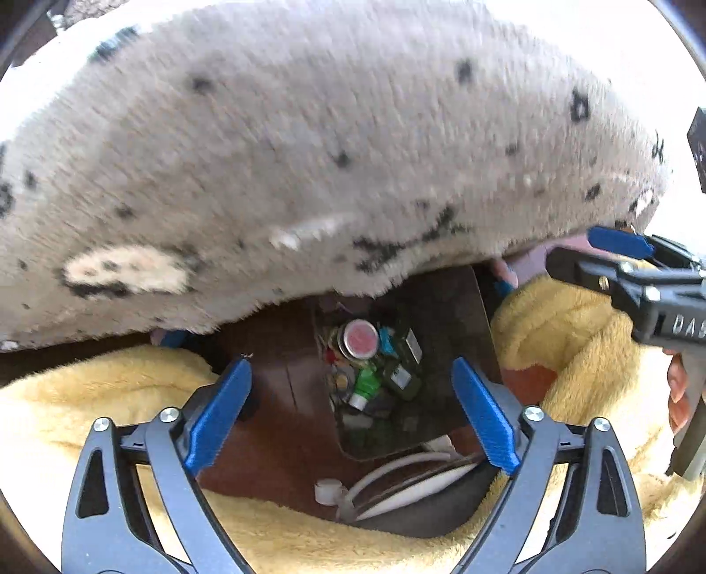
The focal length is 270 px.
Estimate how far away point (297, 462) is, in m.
0.391
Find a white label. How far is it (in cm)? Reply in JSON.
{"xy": [401, 379], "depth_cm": 43.6}
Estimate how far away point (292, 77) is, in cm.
7.1
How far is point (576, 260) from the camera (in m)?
0.100
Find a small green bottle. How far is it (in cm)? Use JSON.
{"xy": [366, 384], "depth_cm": 43.5}
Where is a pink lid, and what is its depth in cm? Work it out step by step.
Position in the image: (358, 339)
Edge pixels: (359, 319), (359, 359)
Apparent size = 359 − 319 = 40 px
True size ≈ 6.4 cm
Depth = focal length × true size / apparent size = 270 × 6.4 / 40 = 43.2 cm
